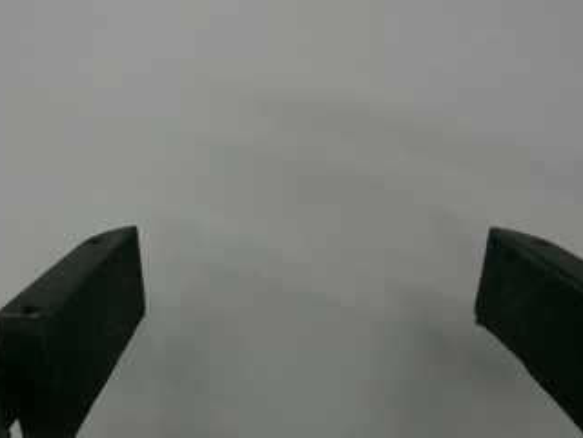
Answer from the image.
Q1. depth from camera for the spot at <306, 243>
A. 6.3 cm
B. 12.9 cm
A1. B

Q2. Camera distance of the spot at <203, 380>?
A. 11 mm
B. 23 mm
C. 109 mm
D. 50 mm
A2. C

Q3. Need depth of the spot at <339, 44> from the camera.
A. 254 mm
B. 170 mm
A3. B

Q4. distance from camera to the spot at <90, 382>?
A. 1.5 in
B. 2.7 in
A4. B

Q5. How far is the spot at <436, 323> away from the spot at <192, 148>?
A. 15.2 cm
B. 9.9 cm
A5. B

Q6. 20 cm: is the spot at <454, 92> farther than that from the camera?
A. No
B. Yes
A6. A

